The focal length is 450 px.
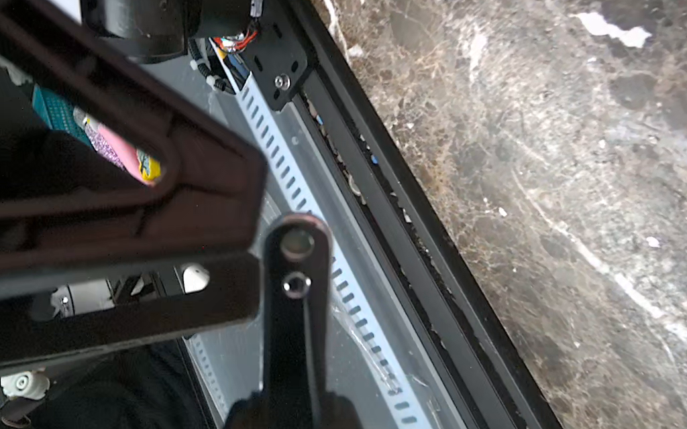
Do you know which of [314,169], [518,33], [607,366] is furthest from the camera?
[314,169]

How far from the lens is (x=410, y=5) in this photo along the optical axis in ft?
0.948

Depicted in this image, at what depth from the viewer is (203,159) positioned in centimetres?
6.6

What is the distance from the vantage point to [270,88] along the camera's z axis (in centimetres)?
39.3

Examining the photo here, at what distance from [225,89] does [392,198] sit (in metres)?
0.225

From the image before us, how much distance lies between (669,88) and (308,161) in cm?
24.8

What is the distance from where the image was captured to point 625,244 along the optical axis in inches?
9.77

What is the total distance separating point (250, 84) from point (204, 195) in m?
0.382

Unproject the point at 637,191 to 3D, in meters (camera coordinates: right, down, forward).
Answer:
(0.139, -0.012, 0.238)

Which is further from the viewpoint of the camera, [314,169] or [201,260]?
[314,169]

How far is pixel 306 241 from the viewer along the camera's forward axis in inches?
3.08

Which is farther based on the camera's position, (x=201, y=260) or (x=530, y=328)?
(x=530, y=328)

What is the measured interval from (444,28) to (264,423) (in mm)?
250

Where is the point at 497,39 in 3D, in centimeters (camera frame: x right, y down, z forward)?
(8.5, -9.3, 26.0)

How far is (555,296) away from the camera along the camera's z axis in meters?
0.281

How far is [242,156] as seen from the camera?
6.8cm

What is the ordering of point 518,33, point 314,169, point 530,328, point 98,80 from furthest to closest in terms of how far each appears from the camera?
point 314,169 → point 530,328 → point 518,33 → point 98,80

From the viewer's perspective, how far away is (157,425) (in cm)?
83.9

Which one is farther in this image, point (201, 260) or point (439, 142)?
point (439, 142)

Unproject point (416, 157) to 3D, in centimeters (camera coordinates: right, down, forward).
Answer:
(4.8, -3.8, 32.0)

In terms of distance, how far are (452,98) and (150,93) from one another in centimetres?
24.9

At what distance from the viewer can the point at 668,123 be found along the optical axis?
0.222m

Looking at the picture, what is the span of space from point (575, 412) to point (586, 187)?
4.97 inches
